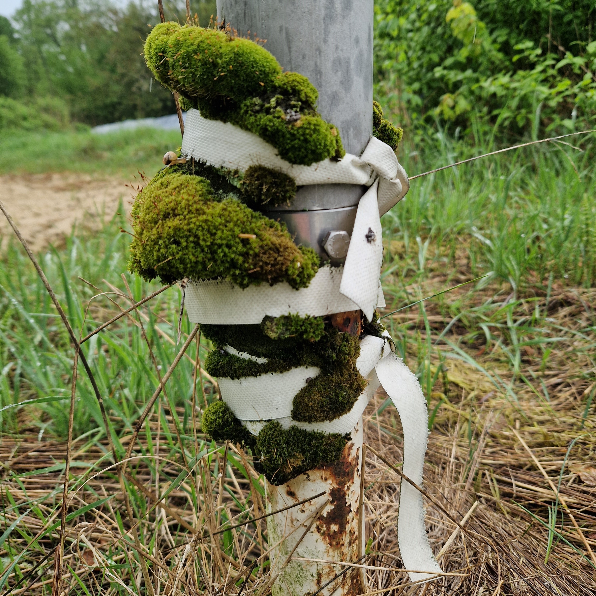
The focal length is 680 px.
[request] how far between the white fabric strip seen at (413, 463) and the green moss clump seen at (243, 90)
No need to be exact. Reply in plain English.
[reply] I'd say 215 millimeters.
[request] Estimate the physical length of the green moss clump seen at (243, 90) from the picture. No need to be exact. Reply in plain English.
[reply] Around 100 millimeters, longest side.
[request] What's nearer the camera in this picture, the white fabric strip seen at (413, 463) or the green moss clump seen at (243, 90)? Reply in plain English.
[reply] The green moss clump is nearer the lens.
